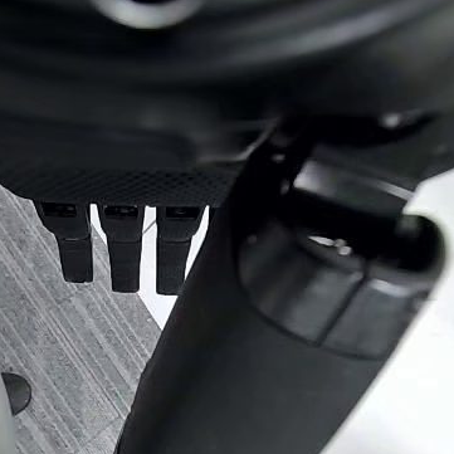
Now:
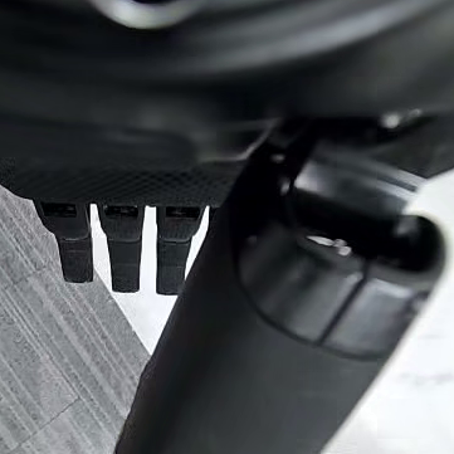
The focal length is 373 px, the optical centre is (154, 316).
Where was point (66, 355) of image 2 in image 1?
[106, 373]
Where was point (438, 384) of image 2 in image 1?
out of view
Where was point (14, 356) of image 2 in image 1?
[57, 374]
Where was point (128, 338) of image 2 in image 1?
hidden
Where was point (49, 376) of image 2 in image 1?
[91, 394]
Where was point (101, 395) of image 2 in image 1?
hidden
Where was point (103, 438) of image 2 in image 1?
out of view
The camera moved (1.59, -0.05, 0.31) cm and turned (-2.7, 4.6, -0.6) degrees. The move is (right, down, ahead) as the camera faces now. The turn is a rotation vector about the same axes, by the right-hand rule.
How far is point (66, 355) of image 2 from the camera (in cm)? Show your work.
In image 1: (106, 373)
Lens distortion: small
Without the rotation = (106, 373) rotated by (2.7, -4.6, 0.6) degrees = (75, 355)
Disparity in x = 75 − 66 = 9 px, too small to triangulate
Estimated depth ≈ 62.1 cm
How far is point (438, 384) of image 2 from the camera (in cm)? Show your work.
In image 1: out of view, so can't triangulate
Estimated depth ≈ 30.9 cm
